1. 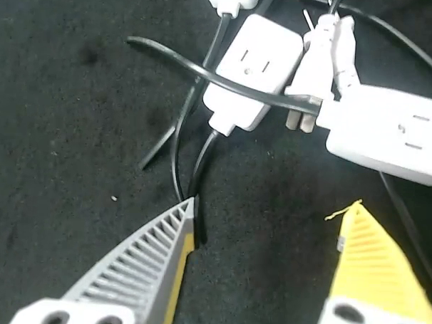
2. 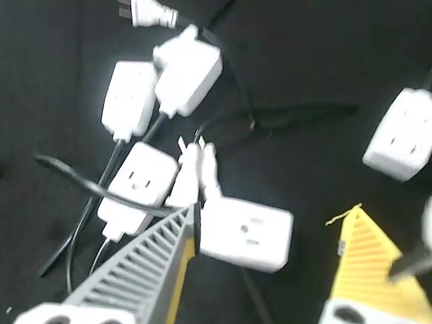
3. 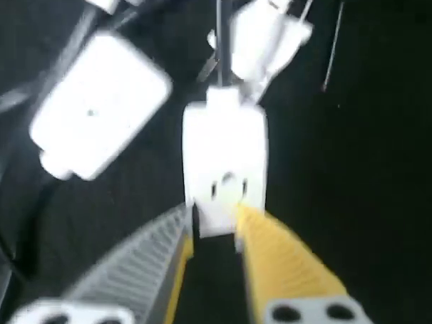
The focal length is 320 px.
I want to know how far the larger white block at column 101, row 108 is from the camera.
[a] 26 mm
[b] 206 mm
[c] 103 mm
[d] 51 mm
[c] 103 mm

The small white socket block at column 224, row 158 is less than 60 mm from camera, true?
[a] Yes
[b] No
[b] No

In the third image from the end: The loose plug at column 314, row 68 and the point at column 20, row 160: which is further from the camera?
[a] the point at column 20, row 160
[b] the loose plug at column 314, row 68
[a] the point at column 20, row 160

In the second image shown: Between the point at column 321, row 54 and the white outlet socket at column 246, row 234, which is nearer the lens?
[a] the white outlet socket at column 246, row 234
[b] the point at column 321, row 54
[a] the white outlet socket at column 246, row 234

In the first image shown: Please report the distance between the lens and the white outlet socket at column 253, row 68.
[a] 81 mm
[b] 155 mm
[b] 155 mm

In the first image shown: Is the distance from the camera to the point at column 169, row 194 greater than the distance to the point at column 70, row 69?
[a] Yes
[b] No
[b] No

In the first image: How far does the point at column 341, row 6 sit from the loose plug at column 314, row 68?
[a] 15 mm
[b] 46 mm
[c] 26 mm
[b] 46 mm

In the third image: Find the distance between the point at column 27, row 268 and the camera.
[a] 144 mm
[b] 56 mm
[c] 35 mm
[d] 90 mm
[a] 144 mm

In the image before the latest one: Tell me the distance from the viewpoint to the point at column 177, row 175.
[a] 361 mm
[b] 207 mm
[b] 207 mm

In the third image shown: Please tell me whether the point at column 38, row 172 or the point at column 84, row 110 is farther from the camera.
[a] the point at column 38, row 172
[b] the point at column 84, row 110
[a] the point at column 38, row 172

